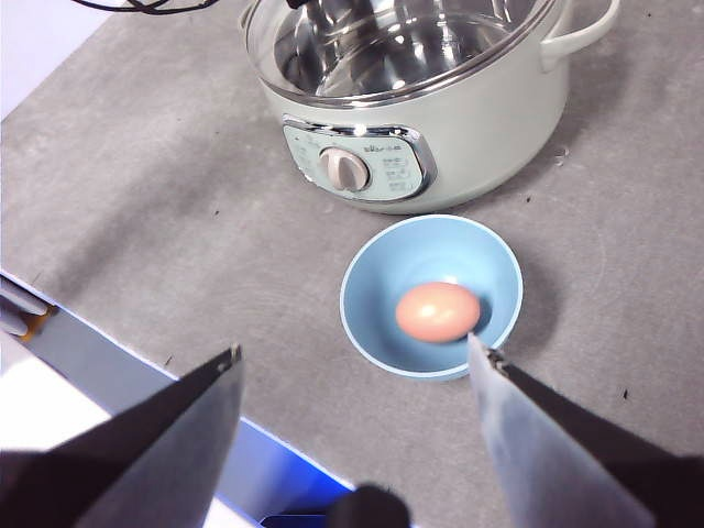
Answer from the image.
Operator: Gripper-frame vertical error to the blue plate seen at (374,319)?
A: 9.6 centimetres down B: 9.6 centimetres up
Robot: A: 9.6 centimetres down
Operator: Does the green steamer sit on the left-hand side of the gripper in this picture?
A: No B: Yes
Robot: A: No
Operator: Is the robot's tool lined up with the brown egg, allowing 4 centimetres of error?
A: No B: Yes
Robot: A: No
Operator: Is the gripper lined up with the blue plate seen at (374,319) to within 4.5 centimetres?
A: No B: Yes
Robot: A: No
